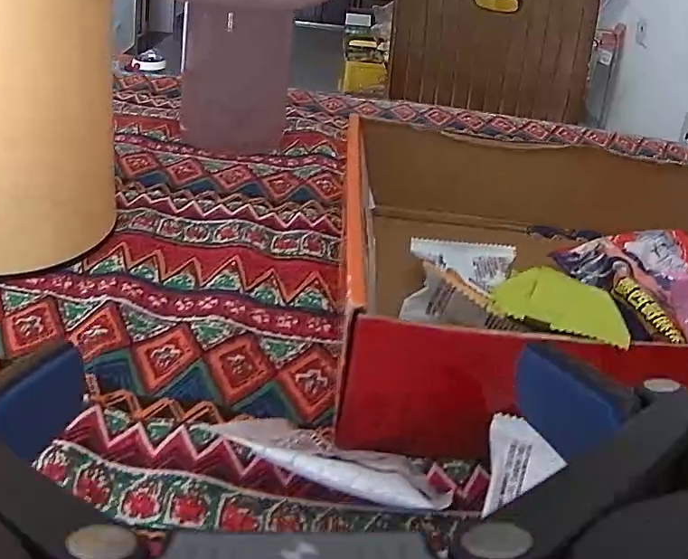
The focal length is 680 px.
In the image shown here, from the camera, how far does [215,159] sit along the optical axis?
51.0cm

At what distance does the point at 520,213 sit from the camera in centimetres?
45.7

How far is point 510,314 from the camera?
9.80 inches

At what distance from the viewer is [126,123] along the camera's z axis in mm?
553

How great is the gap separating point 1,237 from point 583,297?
285 millimetres

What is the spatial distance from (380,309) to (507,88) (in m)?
0.958

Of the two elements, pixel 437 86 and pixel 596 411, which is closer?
pixel 596 411

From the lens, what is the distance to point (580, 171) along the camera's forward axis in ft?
1.440

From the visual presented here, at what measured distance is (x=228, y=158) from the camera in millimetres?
513

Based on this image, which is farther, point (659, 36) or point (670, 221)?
point (659, 36)

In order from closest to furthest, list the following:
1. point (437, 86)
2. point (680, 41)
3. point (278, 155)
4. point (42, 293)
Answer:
1. point (42, 293)
2. point (278, 155)
3. point (437, 86)
4. point (680, 41)

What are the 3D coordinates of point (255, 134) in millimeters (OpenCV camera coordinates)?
(-70, -115, 525)

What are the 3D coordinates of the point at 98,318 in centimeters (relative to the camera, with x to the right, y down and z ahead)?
(-11.9, 2.1, 31.5)

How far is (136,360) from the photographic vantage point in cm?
30.1

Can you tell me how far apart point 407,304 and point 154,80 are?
1.447 ft

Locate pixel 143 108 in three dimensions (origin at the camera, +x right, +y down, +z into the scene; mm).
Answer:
(-184, -155, 587)

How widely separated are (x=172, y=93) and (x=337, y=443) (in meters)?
0.470

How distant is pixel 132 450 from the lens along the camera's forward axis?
10.10 inches

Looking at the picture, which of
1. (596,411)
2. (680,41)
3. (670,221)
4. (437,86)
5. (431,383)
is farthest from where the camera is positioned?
(680,41)

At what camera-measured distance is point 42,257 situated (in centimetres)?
34.3

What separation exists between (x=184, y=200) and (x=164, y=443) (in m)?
0.224

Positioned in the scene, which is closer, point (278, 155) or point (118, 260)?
point (118, 260)

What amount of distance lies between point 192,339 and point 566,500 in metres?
0.266
